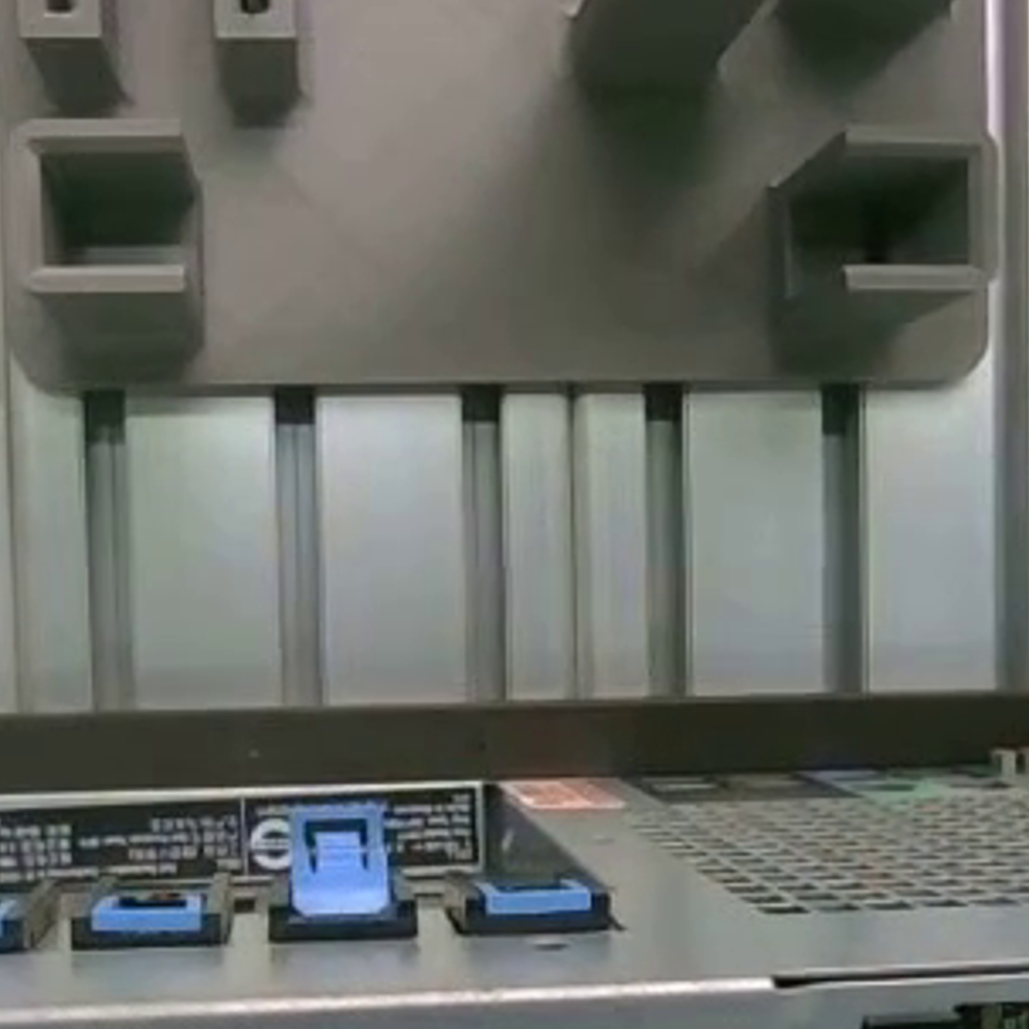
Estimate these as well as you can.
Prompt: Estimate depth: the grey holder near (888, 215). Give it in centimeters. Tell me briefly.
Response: The estimated depth of the grey holder near (888, 215) from the camera is 27.3 centimeters.

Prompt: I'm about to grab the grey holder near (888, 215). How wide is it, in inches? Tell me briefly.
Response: The breadth of the grey holder near (888, 215) is about 1.8 inches.

